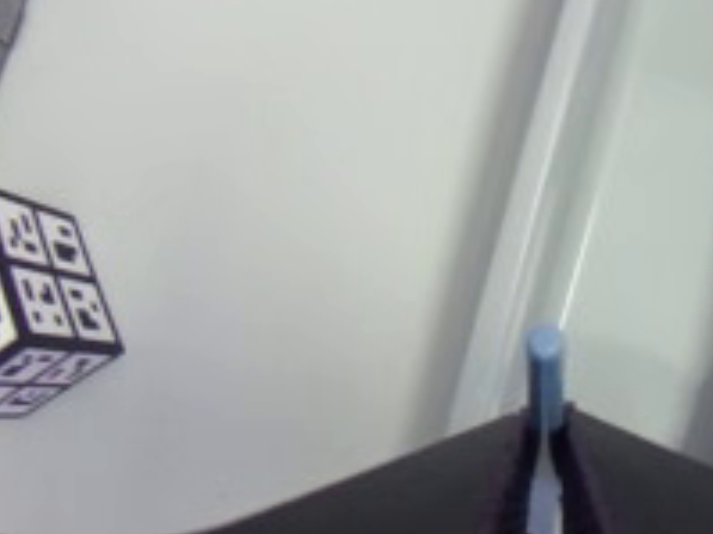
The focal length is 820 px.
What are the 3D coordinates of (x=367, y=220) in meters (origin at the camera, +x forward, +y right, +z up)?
(0.283, 0.004, 0.016)

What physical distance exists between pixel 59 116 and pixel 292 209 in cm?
12.0

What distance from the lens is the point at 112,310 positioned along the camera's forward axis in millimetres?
309

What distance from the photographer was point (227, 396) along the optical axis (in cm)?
29.0

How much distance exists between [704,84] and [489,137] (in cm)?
7.7

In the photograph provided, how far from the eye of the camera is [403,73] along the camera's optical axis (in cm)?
28.6

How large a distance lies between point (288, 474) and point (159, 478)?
0.053 meters

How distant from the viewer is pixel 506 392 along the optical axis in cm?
22.7

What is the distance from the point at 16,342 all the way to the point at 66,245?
60mm

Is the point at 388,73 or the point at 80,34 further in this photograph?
the point at 80,34

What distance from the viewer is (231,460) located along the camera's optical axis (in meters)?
0.287

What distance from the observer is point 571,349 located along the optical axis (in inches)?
10.06

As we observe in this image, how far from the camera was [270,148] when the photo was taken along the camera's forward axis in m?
0.297

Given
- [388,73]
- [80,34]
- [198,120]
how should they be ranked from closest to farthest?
[388,73]
[198,120]
[80,34]

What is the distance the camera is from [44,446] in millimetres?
312

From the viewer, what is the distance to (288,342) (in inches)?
11.26

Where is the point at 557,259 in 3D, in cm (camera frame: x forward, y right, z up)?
(25.3, 6.3, 0.2)

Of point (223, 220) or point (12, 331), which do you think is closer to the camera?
point (12, 331)

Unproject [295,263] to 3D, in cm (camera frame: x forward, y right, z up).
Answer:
(28.9, -2.2, 0.1)

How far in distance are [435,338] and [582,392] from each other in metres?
0.052

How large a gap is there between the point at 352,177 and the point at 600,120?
88 mm

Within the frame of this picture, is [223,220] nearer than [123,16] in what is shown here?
Yes

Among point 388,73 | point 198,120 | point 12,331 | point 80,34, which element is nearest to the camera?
point 12,331
